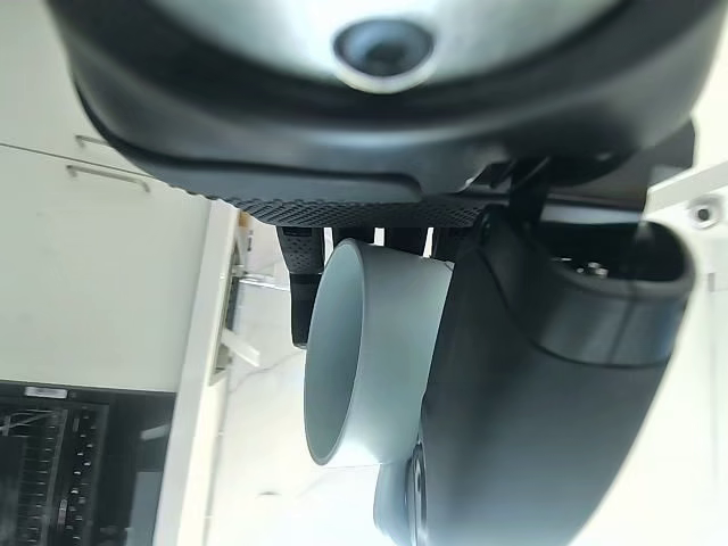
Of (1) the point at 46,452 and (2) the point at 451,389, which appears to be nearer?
(2) the point at 451,389

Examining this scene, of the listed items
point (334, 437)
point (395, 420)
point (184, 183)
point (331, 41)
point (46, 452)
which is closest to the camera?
point (331, 41)

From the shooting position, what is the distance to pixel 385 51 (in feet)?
0.152

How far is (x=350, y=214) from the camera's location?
0.104m

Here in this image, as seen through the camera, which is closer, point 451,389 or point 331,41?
point 331,41

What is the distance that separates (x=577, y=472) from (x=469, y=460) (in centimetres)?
1.9

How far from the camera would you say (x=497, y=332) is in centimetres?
6.1

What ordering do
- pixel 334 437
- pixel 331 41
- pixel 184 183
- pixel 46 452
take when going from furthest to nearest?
pixel 46 452 → pixel 334 437 → pixel 184 183 → pixel 331 41

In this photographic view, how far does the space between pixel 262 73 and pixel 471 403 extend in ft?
0.215

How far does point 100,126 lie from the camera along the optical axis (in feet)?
0.192

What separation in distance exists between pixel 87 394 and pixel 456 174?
802 mm

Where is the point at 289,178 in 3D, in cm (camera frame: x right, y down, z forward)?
(-1.7, -2.0, 6.3)

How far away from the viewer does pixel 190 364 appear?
646 millimetres

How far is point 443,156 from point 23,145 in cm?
89.0

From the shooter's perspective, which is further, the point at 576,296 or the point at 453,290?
the point at 453,290

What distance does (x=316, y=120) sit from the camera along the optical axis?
5.2 centimetres

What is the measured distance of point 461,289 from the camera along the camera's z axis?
0.070 meters

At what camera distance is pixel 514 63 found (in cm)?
4.6

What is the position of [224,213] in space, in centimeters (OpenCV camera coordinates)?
(-31.1, -14.6, 68.7)

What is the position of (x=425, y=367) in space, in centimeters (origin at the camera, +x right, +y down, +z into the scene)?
(1.2, 2.2, 9.5)

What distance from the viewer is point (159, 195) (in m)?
0.682
